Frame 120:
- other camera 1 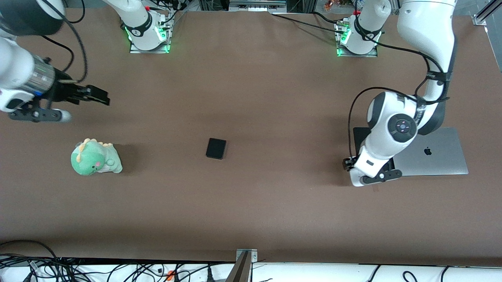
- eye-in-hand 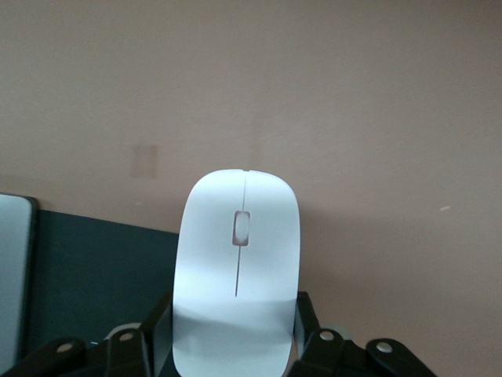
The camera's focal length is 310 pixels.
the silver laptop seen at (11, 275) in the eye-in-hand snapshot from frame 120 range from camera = 26.6 cm
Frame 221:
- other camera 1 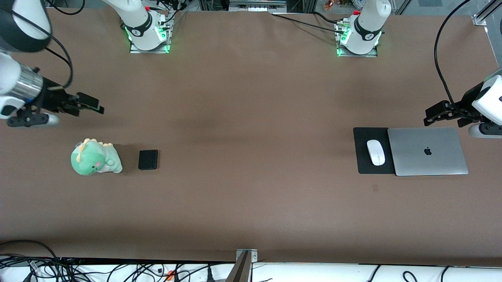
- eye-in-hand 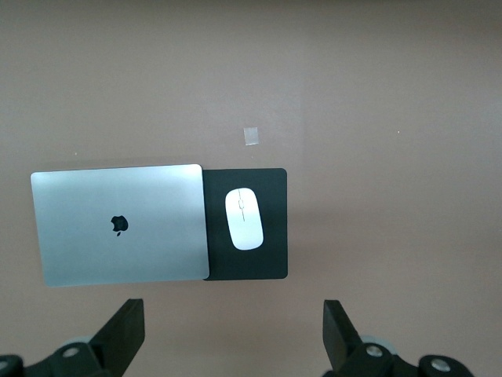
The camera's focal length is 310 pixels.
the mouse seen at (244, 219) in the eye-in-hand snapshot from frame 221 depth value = 53.4 cm
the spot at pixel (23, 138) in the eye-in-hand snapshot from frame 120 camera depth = 27.2 cm
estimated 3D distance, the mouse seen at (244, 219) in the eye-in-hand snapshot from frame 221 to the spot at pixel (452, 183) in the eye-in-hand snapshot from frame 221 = 38.9 cm
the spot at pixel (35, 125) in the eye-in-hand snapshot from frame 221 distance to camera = 53.1 cm
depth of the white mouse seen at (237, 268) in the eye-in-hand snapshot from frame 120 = 14.1 cm
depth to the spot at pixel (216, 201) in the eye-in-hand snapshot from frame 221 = 55.1 cm
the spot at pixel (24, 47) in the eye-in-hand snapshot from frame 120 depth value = 26.8 cm
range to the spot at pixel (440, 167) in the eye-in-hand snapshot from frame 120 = 25.8 cm
